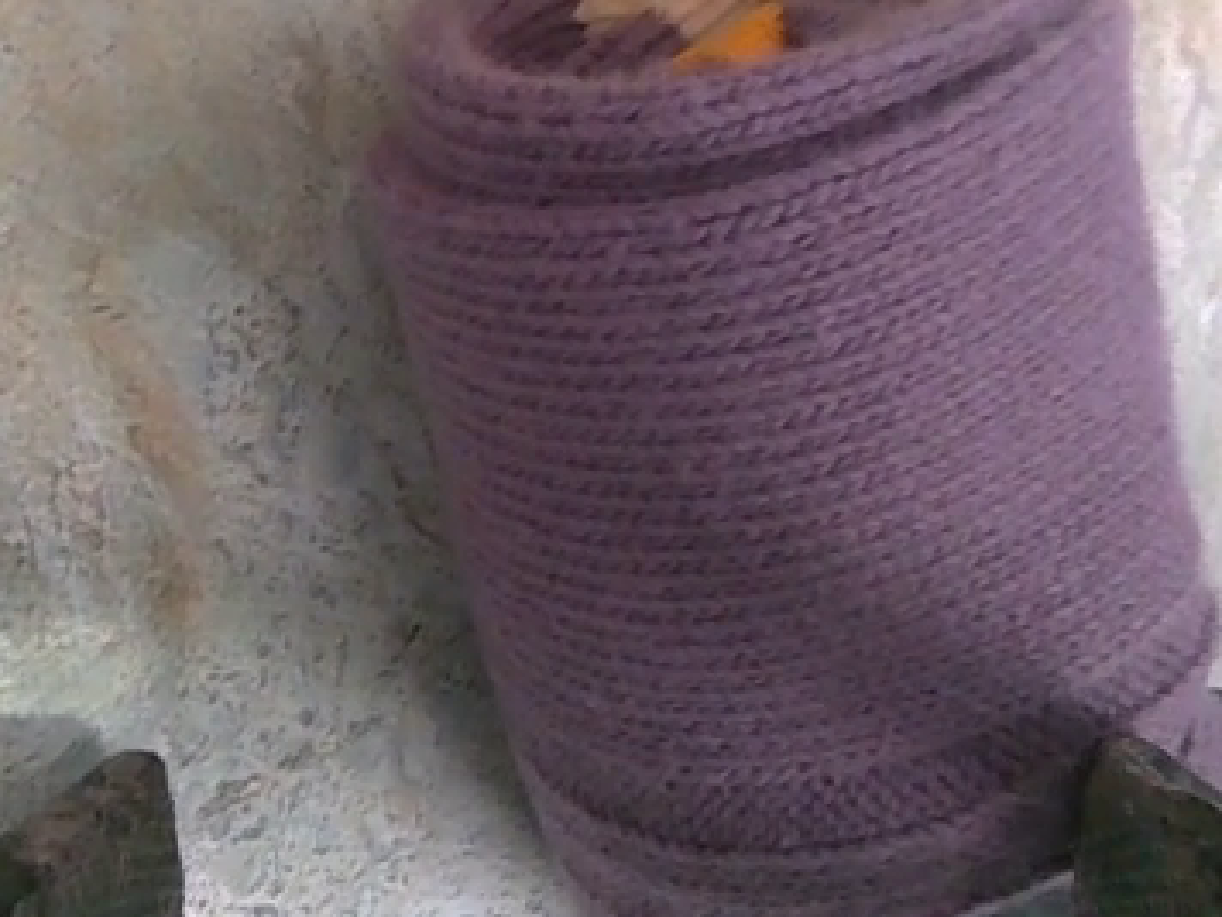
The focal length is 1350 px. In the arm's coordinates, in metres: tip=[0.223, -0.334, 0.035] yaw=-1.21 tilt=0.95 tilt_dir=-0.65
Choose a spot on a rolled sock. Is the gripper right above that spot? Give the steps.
Rolled sock: pixel (808, 489)
Spot straight below the gripper: (625, 817)
Gap right in the image ≈ 0.002 m
Gap up in the image ≈ 0.025 m
Image right, in the arm's axes = (cos(yaw), sin(yaw)) = (cos(-1.21), sin(-1.21)) = (0.353, -0.936)
Image up, in the arm's axes = (-sin(yaw), cos(yaw)) = (0.936, 0.353)
Move = gap right × image right + gap up × image up = 0.002 × (0.353, -0.936) + 0.025 × (0.936, 0.353) = (0.024, 0.007) m
New position = tip + move = (0.223, -0.334) + (0.024, 0.007) = (0.247, -0.327) m
Length of the move = √(0.024² + 0.007²) = 0.025 m
Lined up (within 0.02 m)? 0.025 ≥ 0.02, so no
